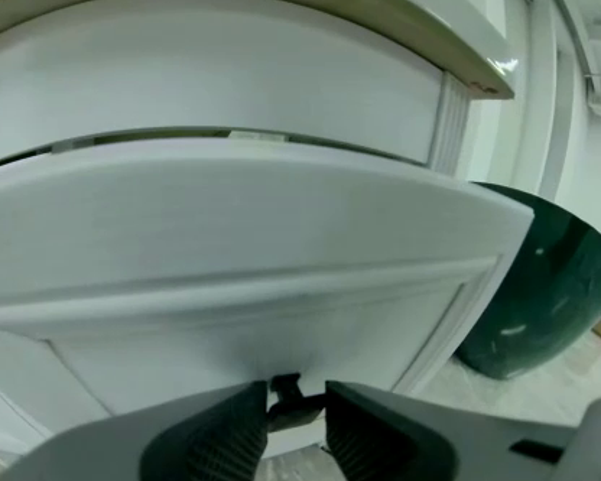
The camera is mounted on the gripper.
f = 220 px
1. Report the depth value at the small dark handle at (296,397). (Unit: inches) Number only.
3.4
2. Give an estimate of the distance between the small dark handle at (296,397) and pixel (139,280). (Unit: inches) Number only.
3.4
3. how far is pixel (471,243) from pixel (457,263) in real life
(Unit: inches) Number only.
0.5
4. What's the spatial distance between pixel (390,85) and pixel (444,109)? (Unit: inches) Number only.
2.7
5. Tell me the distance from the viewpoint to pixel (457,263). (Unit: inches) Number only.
4.0
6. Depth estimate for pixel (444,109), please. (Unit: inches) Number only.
6.8
